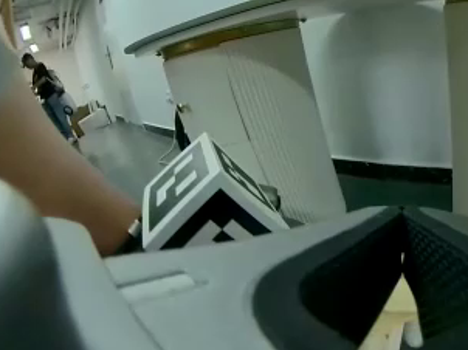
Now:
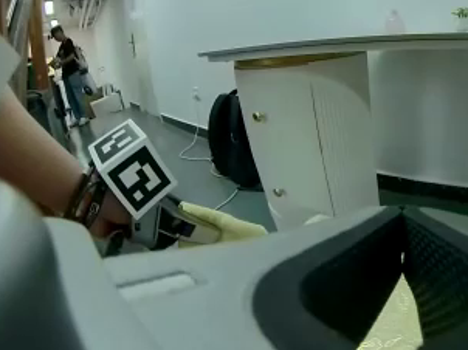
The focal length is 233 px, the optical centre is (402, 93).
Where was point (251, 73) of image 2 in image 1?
[178, 62]
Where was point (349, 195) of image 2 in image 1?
[297, 184]
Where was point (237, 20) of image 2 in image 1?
[194, 18]
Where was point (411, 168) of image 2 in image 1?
[380, 149]
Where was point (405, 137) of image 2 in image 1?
[368, 117]
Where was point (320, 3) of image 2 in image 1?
out of view
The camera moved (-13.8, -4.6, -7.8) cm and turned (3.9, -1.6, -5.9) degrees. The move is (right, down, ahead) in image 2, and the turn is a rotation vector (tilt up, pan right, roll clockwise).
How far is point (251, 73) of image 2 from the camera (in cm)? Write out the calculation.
Same point in image 1: (178, 62)
Lens distortion: too large to triangulate
Depth by eye: about 49.6 cm
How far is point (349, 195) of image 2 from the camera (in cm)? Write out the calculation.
Same point in image 1: (297, 184)
Lens distortion: too large to triangulate
Depth by eye: about 65.1 cm
